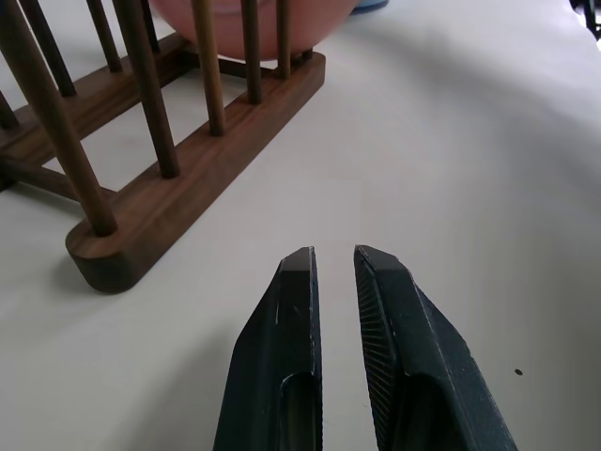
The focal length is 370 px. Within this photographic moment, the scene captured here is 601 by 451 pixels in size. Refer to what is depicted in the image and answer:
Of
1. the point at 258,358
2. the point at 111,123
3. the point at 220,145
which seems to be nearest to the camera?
the point at 258,358

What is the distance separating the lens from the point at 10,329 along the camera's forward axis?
0.403 ft

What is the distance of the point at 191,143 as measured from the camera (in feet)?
0.544

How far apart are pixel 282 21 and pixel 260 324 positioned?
180 millimetres

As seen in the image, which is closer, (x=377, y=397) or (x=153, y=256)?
(x=377, y=397)

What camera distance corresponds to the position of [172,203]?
14.0 centimetres

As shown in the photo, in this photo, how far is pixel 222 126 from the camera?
170 millimetres

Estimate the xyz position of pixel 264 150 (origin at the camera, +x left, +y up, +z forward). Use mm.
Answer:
(19, 42, 202)

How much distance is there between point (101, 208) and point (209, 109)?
0.068m

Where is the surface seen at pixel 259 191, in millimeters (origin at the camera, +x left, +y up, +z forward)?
(19, 17, 179)

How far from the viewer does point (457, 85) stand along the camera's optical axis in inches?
10.51

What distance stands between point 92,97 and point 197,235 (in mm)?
112

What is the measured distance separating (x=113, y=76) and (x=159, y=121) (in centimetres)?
11.7

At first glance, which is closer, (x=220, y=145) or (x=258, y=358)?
(x=258, y=358)

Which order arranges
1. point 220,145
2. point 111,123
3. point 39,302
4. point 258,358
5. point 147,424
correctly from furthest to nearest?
point 111,123
point 220,145
point 39,302
point 147,424
point 258,358

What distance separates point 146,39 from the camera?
0.115 meters

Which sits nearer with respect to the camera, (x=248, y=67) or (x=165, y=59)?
(x=248, y=67)

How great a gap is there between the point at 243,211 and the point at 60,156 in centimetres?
7.8

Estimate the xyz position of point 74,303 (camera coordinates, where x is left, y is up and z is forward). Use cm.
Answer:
(8.1, -2.8, 13.2)

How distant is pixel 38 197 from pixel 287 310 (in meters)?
0.157

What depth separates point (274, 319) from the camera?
69 mm

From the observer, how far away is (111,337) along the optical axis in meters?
0.122

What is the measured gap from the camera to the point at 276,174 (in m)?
0.188
